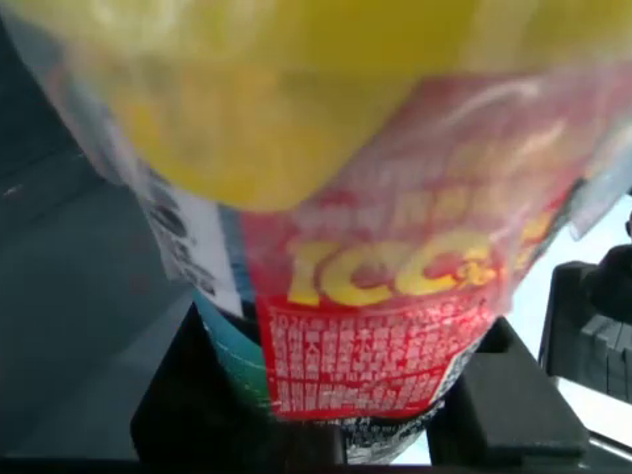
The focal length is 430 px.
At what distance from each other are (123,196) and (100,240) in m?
0.06

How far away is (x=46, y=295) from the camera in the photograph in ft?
1.00

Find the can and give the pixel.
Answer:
(389,263)

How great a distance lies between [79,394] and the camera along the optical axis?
26.5 cm

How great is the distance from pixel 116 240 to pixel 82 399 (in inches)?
5.49

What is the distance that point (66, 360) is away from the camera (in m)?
0.28

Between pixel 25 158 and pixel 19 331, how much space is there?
13.4cm

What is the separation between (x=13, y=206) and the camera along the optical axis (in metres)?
0.33

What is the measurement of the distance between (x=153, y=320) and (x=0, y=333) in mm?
99

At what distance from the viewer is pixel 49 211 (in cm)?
35.6

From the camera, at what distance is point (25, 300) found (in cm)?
29.6

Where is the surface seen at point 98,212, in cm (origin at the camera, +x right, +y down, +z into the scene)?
(-19.3, -2.1, 37.0)

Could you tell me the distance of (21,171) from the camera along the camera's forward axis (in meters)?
0.32

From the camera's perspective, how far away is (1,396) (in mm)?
250

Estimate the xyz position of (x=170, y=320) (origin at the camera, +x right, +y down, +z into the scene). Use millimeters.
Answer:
(-111, 64, 322)
